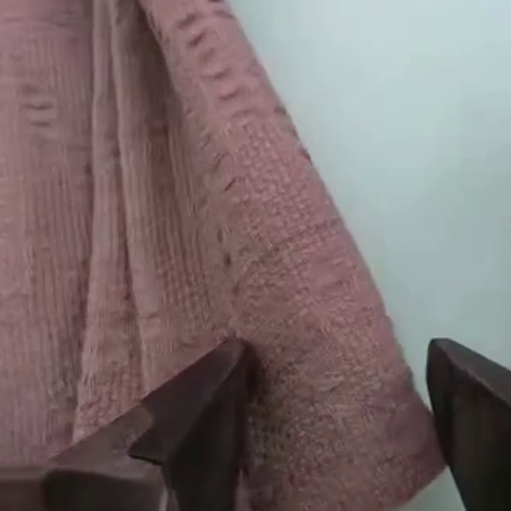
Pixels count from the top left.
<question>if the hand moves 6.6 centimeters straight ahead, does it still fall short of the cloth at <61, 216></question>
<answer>no</answer>
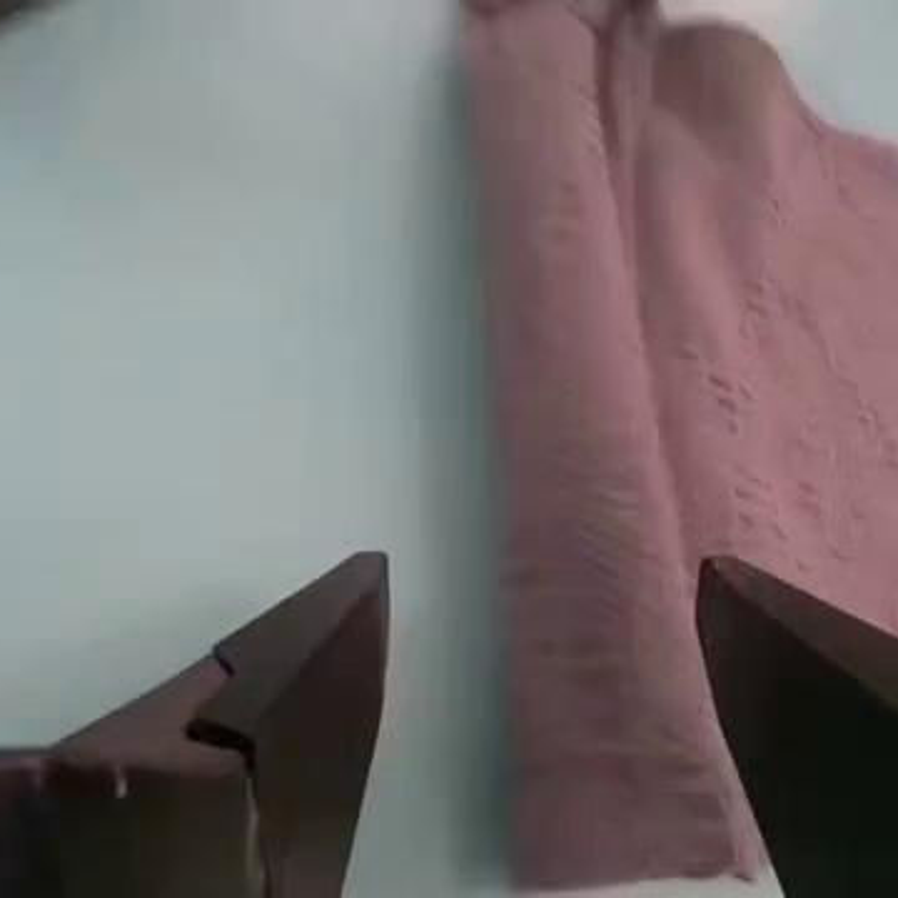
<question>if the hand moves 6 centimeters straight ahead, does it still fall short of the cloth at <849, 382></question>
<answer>yes</answer>
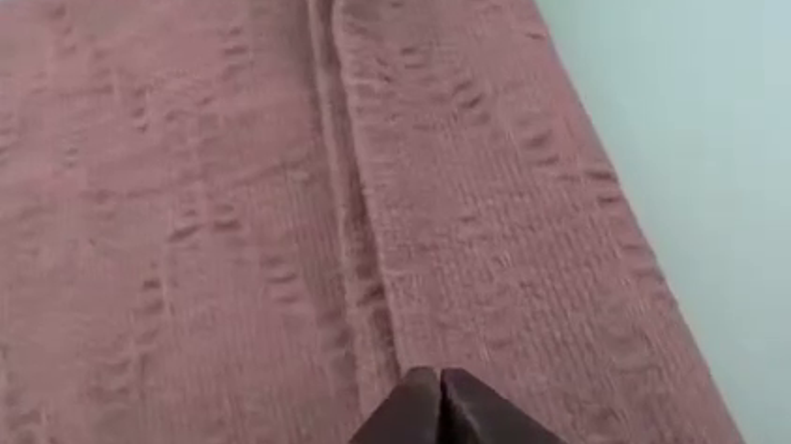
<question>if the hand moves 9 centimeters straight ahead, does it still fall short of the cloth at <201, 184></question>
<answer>no</answer>
